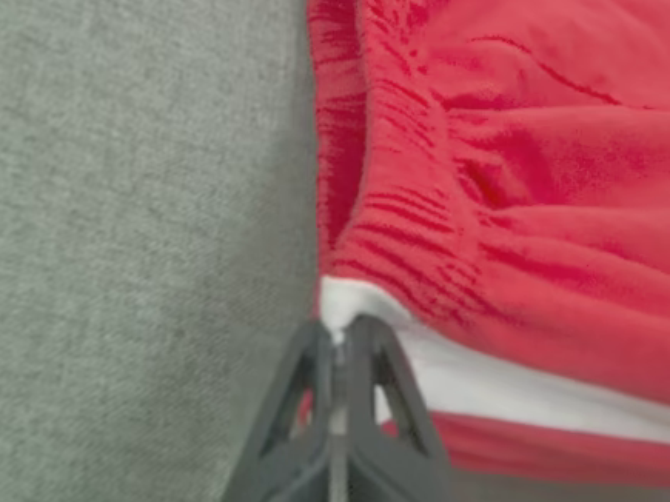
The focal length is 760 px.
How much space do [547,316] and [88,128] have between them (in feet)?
0.305

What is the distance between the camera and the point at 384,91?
16.2cm

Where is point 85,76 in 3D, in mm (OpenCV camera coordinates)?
(-49, -34, 149)

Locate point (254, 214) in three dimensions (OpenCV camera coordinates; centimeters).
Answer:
(-1.6, -0.7, 15.6)

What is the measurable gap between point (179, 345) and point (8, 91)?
5.7cm

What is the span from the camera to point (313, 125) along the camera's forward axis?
6.97 inches

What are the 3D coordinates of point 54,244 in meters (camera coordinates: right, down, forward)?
(-0.049, -0.001, 0.131)

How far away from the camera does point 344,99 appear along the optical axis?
0.577 ft

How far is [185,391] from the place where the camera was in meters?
0.132

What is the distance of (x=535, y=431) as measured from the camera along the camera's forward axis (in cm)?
12.9

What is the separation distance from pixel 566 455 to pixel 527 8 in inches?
5.50

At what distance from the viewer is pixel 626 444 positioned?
13.7 centimetres

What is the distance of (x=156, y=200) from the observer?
14.5cm

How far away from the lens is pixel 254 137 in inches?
6.50

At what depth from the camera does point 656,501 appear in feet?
0.609

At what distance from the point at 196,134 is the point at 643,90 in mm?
156
